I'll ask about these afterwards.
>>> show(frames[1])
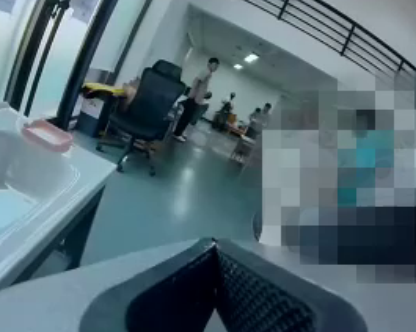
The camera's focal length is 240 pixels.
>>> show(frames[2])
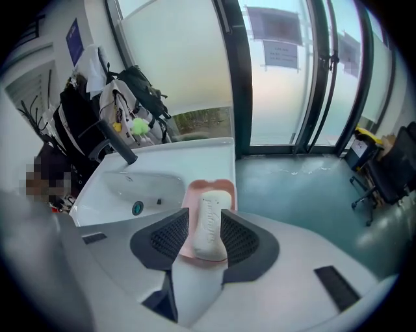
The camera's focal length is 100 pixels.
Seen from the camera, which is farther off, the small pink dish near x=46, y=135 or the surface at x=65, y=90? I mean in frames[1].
The surface at x=65, y=90.
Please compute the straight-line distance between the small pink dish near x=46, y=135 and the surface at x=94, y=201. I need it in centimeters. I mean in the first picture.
21 centimeters.
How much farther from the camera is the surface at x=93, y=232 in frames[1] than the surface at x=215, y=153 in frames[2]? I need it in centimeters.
114 centimeters.
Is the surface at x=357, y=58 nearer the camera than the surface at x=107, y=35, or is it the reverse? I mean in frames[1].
The surface at x=107, y=35.
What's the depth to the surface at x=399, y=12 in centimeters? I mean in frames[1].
344 centimeters.
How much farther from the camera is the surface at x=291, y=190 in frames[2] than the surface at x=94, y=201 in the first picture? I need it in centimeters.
25 centimeters.
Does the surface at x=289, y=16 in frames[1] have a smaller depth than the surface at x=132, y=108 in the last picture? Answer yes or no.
No.
